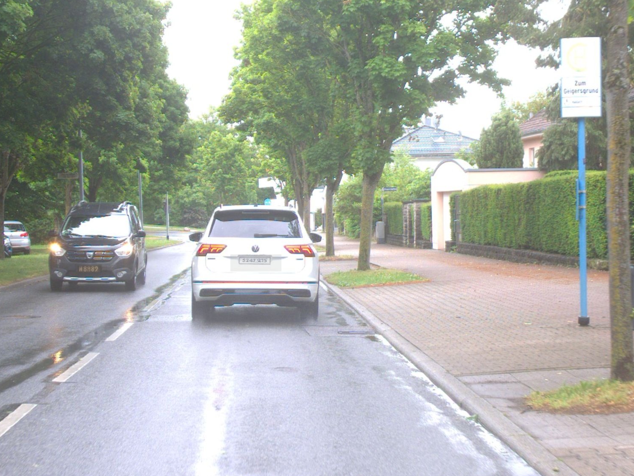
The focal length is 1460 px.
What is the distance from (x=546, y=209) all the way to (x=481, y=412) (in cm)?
2663

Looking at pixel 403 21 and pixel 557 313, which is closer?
pixel 557 313

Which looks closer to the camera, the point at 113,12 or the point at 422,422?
the point at 422,422

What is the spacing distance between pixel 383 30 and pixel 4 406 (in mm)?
25016

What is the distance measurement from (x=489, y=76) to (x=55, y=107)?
35.3 ft

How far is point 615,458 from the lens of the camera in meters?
8.86

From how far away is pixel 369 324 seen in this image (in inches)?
793

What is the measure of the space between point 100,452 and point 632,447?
11.0 feet

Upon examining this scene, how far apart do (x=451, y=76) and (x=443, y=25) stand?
4.18ft

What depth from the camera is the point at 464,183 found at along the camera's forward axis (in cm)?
5677

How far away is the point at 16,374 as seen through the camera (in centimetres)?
1339

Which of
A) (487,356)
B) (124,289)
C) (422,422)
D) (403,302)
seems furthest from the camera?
(124,289)

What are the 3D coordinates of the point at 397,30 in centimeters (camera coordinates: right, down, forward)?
(184, -471, 3340)

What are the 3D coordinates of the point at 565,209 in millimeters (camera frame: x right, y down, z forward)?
(5921, -671, 34891)

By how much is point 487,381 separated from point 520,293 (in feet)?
35.9

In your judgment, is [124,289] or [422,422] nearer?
[422,422]

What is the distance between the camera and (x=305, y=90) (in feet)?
164

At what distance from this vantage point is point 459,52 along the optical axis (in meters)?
33.2

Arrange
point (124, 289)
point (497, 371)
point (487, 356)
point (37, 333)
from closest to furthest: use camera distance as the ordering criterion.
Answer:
point (497, 371)
point (487, 356)
point (37, 333)
point (124, 289)

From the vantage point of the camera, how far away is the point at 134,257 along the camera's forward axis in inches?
1158

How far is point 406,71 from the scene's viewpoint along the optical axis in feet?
108

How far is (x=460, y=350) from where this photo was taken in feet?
50.6

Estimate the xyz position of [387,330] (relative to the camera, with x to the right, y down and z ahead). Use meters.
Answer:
(0.93, 1.21, 19.25)
